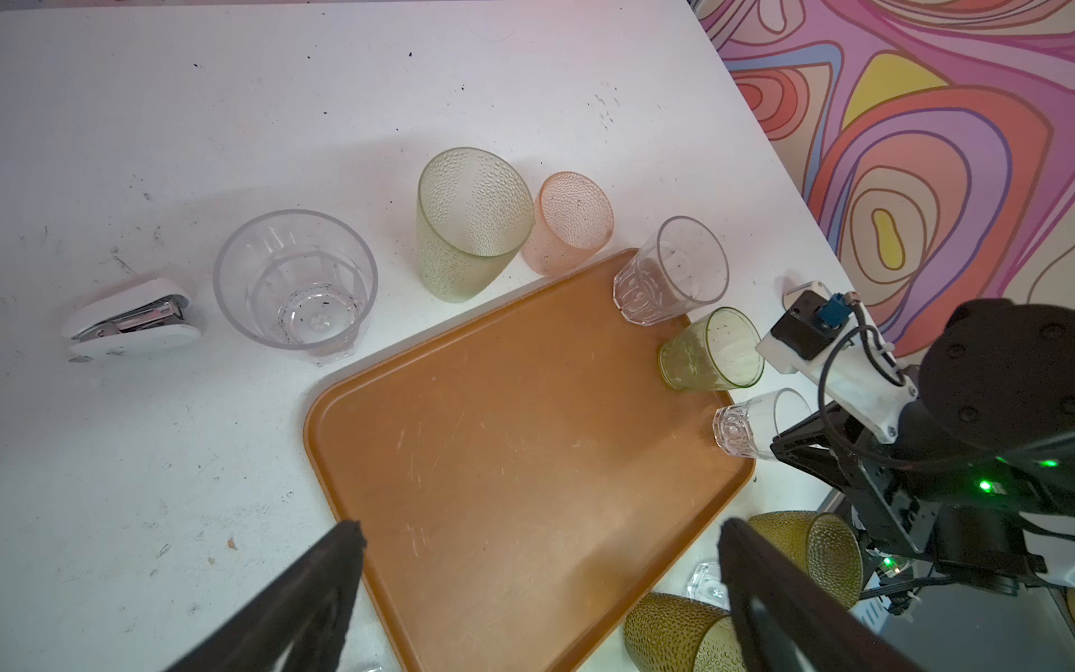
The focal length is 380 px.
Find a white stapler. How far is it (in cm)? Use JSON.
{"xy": [132, 323], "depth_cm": 24.1}
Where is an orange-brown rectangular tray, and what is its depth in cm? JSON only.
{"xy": [532, 477], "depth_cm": 32.7}
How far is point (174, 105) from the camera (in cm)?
30.2
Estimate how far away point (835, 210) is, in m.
0.626
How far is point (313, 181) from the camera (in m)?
0.327
